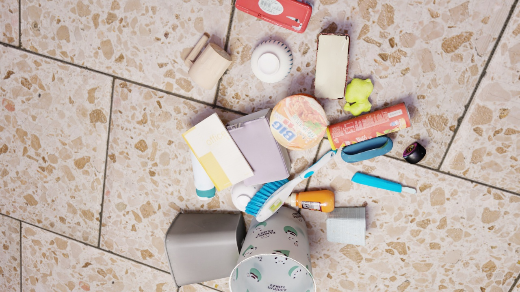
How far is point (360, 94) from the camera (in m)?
0.991
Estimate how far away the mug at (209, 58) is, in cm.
104.7
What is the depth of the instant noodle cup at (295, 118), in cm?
101.8
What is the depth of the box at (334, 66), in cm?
97.4
